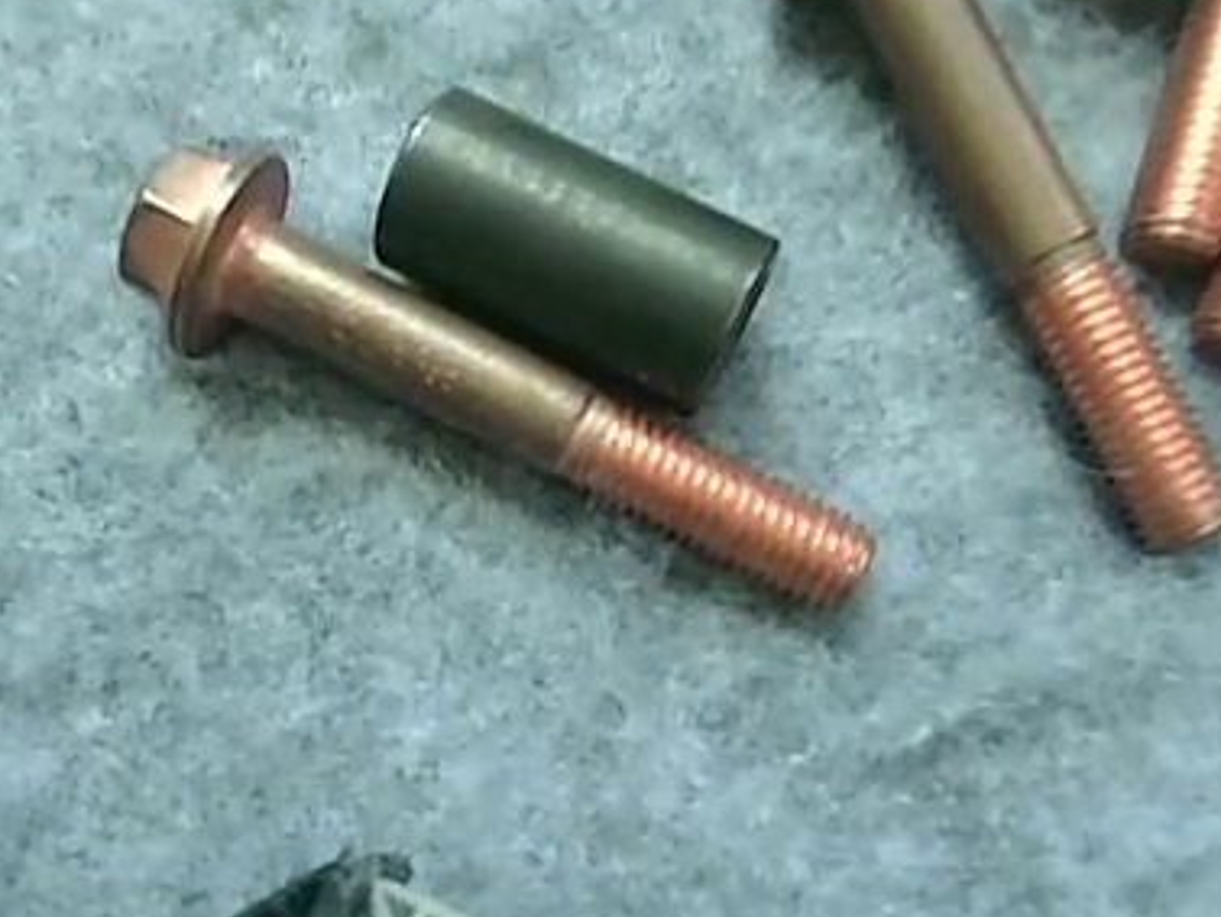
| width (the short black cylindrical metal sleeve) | 0.7in |
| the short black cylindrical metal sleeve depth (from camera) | 5.2in |
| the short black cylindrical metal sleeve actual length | 1.4in |
